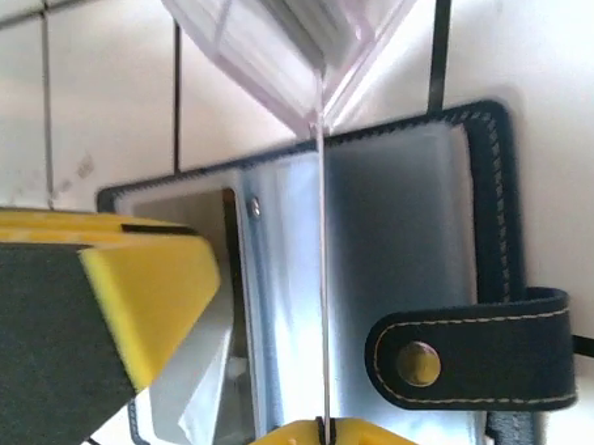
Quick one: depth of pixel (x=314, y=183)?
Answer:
13.7 cm.
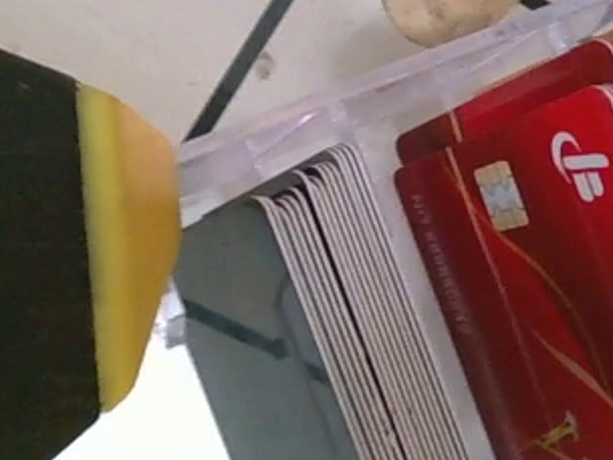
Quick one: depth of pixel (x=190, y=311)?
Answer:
14.8 cm.
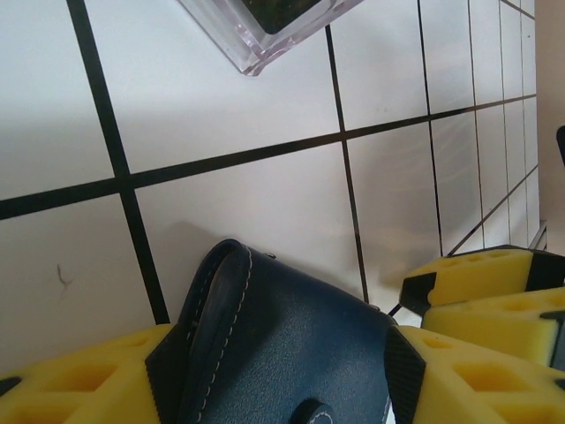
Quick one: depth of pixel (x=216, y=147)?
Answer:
10.9 cm.
